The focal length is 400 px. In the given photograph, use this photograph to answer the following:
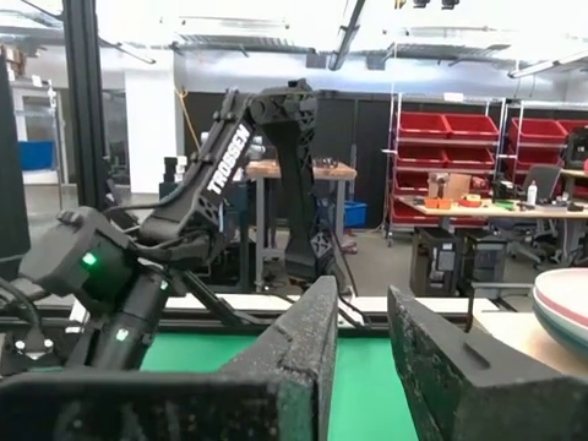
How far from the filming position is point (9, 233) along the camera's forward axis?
9.400 feet

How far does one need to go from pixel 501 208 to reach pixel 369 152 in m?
1.361

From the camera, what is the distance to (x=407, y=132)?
3.567 metres

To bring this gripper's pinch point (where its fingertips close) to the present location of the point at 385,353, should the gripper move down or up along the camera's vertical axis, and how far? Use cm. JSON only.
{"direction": "down", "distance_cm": 18.4}

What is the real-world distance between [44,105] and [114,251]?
4234 millimetres

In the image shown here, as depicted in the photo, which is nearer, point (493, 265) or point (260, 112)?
point (260, 112)

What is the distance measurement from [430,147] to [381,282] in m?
1.434

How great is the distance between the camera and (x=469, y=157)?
11.803 ft

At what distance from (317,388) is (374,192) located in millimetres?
3785

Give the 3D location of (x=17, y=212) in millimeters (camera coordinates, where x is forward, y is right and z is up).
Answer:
(2989, -2000, 58)

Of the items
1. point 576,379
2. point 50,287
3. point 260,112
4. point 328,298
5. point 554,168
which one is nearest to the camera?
point 576,379

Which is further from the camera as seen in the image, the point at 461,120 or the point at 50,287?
the point at 461,120

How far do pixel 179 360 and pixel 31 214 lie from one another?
12.508 feet

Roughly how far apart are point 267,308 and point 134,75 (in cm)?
472.6

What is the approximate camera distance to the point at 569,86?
4.479m

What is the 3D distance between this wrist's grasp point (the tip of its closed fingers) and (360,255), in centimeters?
352.3

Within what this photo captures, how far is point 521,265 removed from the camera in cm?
337.7

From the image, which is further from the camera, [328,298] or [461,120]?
[461,120]

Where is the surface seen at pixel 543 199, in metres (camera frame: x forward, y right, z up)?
(3.073, 2.011, 0.173)

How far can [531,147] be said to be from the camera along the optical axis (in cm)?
356.4

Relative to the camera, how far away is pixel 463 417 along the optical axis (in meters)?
0.059

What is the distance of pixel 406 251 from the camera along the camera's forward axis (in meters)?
3.675

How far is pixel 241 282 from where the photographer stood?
2653 millimetres

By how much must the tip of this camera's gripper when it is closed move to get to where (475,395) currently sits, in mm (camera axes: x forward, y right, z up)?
(-53, 9, -6)

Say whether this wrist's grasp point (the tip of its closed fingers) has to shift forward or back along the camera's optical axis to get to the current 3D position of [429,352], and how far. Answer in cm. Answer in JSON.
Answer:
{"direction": "back", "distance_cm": 3.6}

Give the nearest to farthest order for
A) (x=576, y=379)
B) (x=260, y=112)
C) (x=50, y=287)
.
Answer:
1. (x=576, y=379)
2. (x=50, y=287)
3. (x=260, y=112)

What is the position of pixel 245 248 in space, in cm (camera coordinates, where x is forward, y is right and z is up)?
(265.5, -31.4, -18.2)
